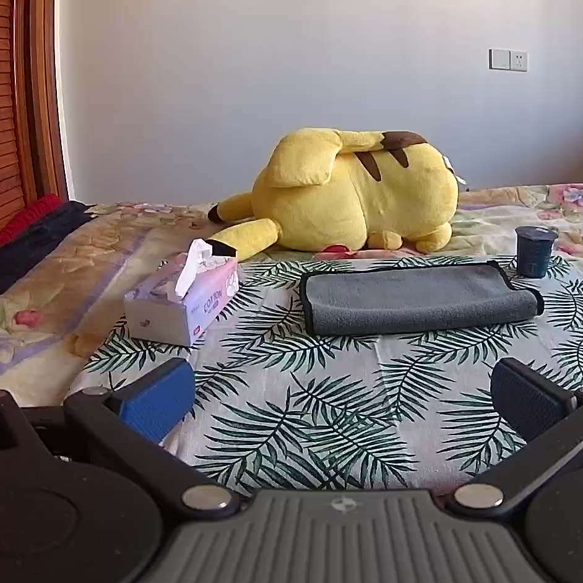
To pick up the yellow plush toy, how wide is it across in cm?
21.1 cm wide.
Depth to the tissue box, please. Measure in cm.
47.7 cm.
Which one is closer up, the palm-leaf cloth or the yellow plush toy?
The palm-leaf cloth is closer to the camera.
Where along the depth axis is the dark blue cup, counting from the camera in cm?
Somewhere near 63.8 cm.
